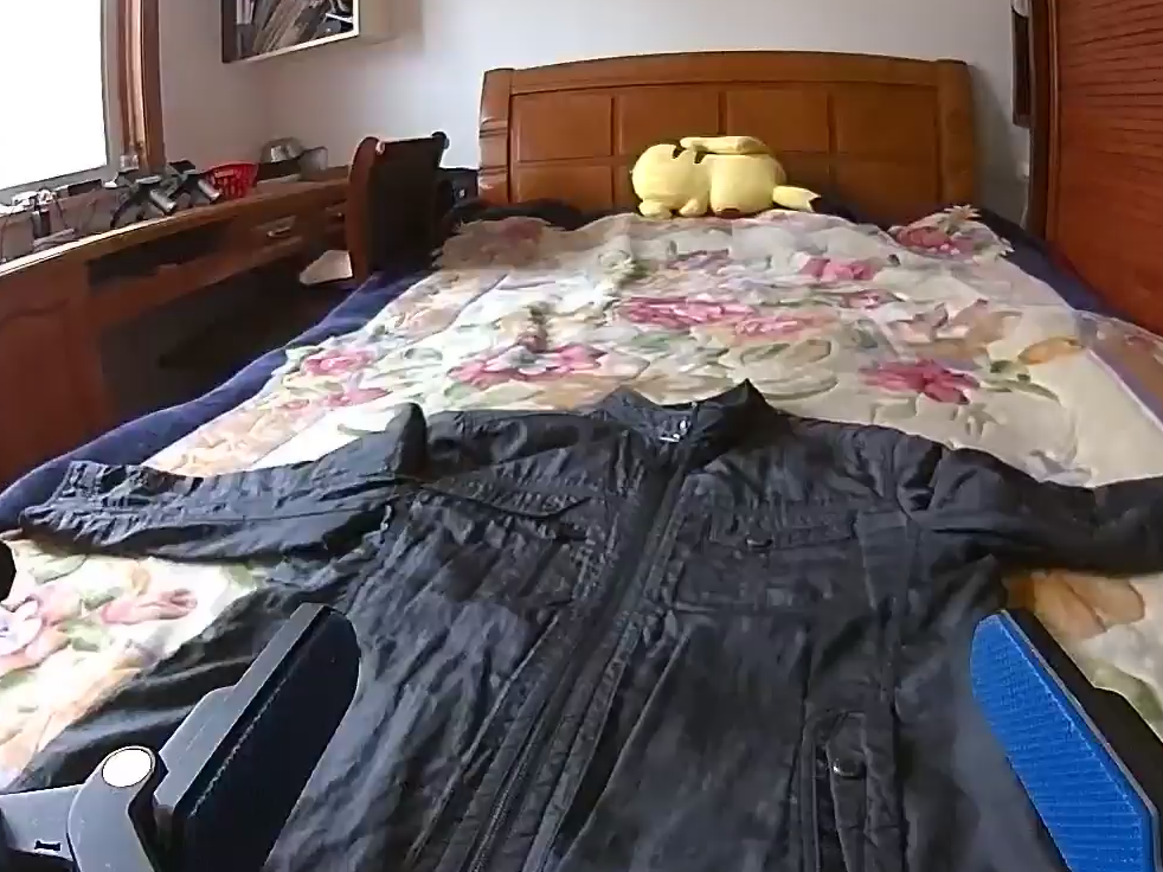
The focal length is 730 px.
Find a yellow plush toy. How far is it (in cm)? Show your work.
Pixel: (731, 175)
Edge pixels: (631, 176), (784, 176)
Apparent span = 784 − 631 = 153 px
Real span ≈ 38.4 cm
Depth = focal length × real span / apparent span = 730 × 38.4 / 153 = 183.2 cm
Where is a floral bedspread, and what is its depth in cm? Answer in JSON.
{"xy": [921, 331], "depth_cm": 102.0}
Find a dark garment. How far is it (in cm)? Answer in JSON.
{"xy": [659, 822], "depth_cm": 28.8}
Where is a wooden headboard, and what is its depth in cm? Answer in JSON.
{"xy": [876, 133], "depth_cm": 188.0}
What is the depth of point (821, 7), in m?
1.846
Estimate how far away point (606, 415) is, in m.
0.735
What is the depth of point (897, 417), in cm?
75.4
